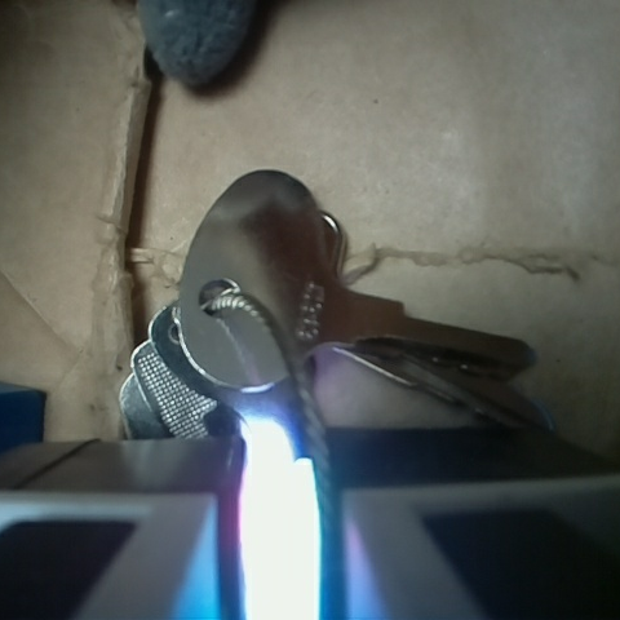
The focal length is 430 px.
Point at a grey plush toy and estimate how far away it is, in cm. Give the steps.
Position in the image: (195, 38)
Edge pixels: (147, 43), (240, 43)
Apparent size = 240 - 147 = 93 px
True size ≈ 1.4 cm
Depth = focal length · true size / apparent size = 430 · 1.4 / 93 = 6.5 cm
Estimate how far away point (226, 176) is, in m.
0.070
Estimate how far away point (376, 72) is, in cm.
6.4
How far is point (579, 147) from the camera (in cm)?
5.6
